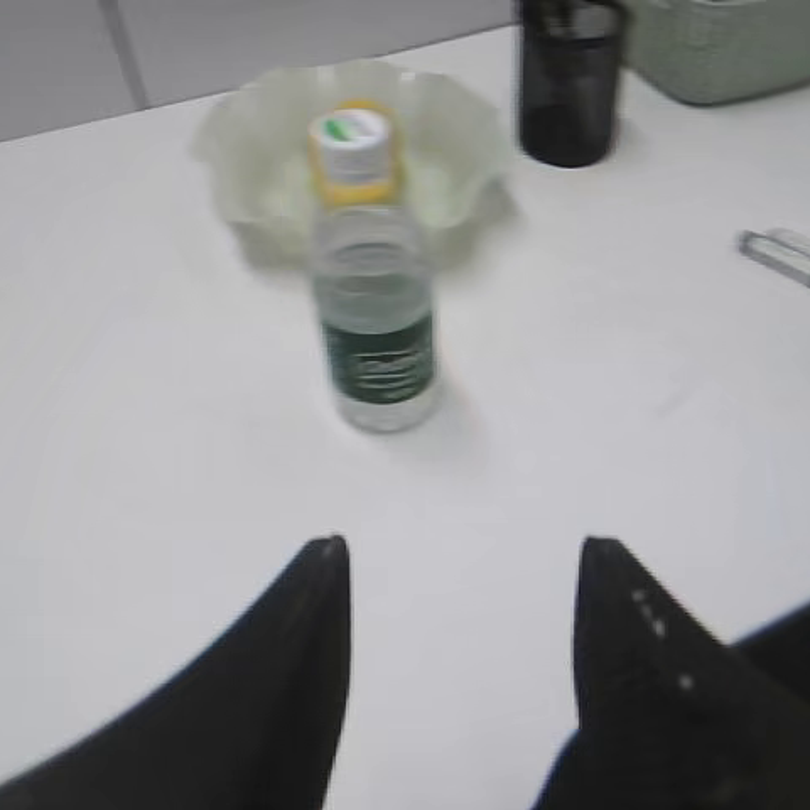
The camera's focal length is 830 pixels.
The gap between the jaw tips and the bottle at (378, 304) is about 27.0 centimetres.
